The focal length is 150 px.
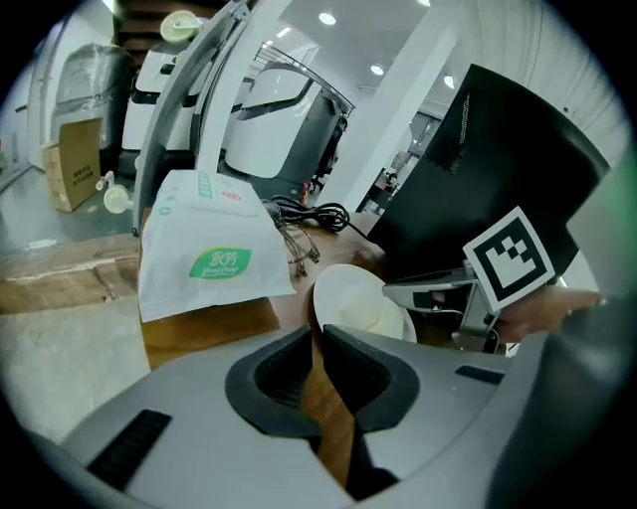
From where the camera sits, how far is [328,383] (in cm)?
18.1

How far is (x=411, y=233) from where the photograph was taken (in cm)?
43.3

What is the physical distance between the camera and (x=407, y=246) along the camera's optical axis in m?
0.45

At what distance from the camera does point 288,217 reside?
0.44m

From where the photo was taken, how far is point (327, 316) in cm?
25.3

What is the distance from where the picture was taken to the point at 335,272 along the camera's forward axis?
0.33 metres

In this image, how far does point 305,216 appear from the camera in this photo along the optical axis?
0.47m

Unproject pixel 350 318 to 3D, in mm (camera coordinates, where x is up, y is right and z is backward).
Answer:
(-127, 59, -278)

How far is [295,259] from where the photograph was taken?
1.085ft

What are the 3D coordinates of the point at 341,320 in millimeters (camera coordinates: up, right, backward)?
(-125, 40, -265)

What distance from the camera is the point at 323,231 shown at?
0.49 m
